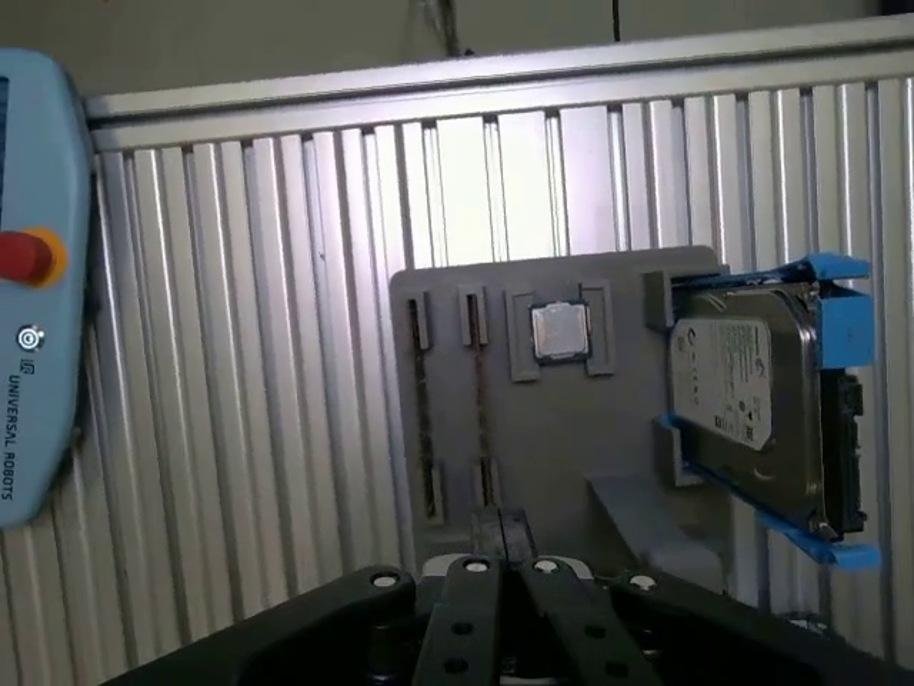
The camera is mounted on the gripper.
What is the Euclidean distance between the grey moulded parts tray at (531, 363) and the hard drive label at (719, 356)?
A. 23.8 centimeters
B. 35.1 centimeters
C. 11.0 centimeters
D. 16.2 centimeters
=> C. 11.0 centimeters
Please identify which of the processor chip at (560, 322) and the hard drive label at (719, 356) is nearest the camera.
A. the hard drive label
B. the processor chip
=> A. the hard drive label
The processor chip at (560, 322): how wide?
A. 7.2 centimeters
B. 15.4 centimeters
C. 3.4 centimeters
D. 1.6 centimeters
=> C. 3.4 centimeters
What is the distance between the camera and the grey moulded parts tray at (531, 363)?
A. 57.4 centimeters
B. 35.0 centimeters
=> B. 35.0 centimeters
